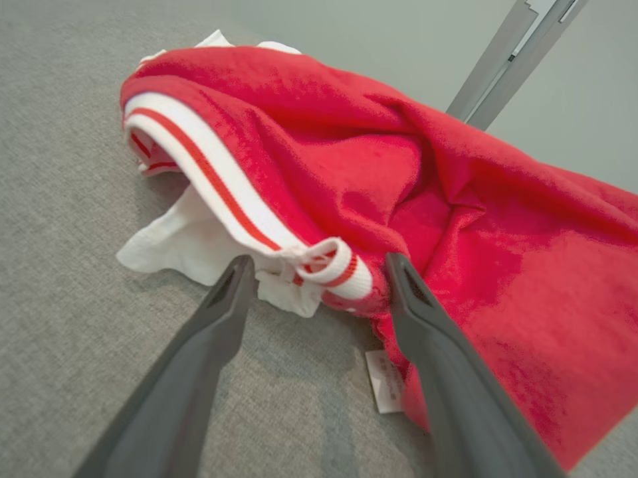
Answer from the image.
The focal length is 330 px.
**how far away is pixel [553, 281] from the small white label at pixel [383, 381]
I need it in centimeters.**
8.0 cm

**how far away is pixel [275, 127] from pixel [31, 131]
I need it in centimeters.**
15.3 cm

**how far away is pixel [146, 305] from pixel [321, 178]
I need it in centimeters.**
9.0 cm

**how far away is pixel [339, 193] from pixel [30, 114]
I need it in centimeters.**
18.9 cm

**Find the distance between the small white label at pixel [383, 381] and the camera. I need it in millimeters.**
144 mm

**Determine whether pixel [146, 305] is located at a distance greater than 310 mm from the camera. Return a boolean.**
false

